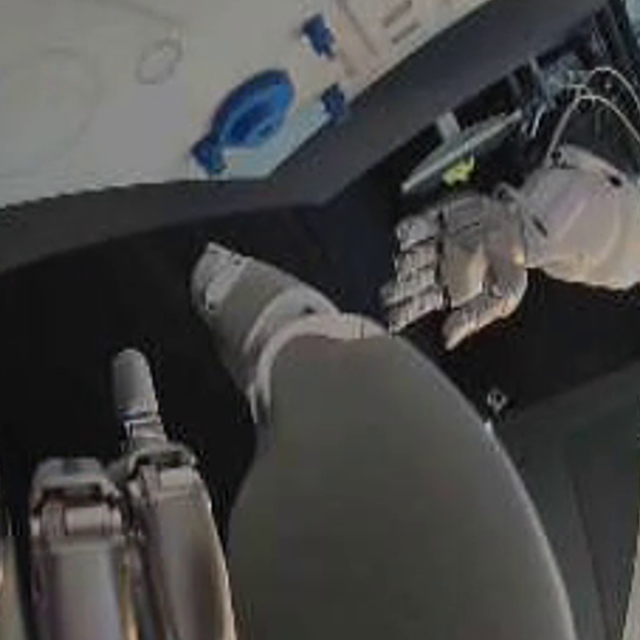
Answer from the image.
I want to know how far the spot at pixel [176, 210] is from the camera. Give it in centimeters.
36.7 cm.
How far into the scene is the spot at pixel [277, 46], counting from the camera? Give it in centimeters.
21.7 cm.
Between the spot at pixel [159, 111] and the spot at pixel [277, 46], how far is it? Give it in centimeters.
7.8 cm.
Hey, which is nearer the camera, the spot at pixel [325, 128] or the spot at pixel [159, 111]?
The spot at pixel [159, 111].
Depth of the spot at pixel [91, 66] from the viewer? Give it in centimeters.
13.2 cm.
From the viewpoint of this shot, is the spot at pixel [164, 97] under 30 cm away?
Yes.
